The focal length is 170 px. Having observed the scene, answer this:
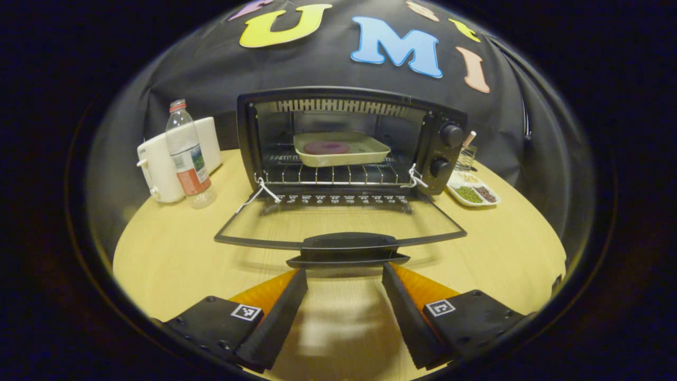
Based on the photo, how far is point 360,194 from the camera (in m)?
0.280

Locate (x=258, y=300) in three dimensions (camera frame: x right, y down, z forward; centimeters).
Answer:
(-5.2, 7.9, 8.0)

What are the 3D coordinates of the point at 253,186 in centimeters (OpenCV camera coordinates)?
(-14.7, -1.5, 26.6)

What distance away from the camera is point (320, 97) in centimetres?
18.2

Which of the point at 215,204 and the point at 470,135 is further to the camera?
the point at 470,135

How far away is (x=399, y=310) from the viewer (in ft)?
0.270

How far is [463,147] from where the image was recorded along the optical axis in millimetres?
362

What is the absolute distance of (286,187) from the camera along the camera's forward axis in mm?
273

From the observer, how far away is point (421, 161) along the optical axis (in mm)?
250

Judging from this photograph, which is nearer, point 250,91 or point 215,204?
point 215,204

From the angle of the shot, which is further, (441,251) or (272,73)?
(272,73)

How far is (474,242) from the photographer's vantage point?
0.207 m

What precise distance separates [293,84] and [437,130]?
457mm

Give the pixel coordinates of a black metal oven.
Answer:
(349, 143)

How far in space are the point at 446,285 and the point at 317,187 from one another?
10.17 inches

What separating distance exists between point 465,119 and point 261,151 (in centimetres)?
33.8

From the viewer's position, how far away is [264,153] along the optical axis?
254 mm

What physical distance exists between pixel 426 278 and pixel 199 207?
1.246 ft
